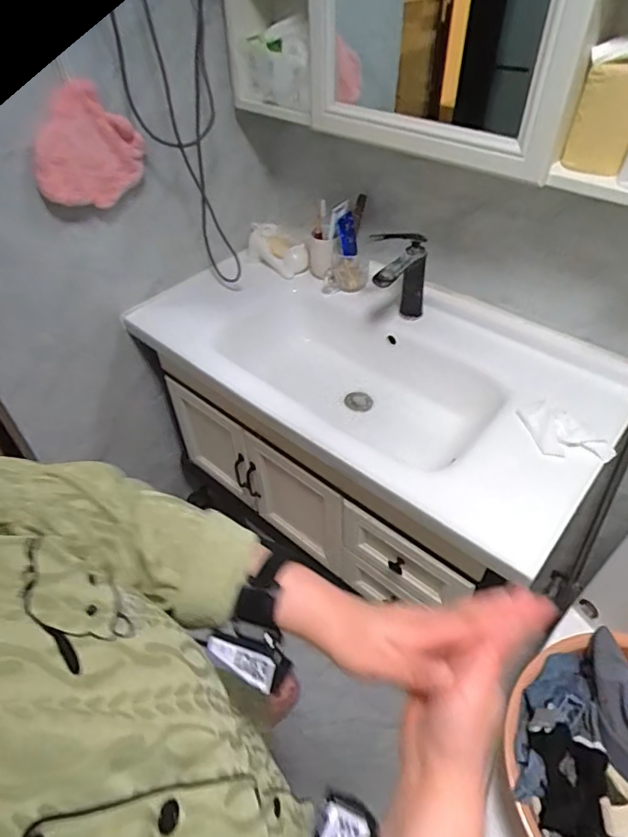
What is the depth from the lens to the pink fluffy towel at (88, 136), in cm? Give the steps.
Edge pixels: (81, 78), (81, 207)
Real span parallel to the image plane ≈ 21.2 cm
Span in pixels = 207 − 78 = 129 px
Focal length ≈ 510 px
Distance = focal length × real span / span in pixels = 510 × 21.2 / 129 = 83.8 cm
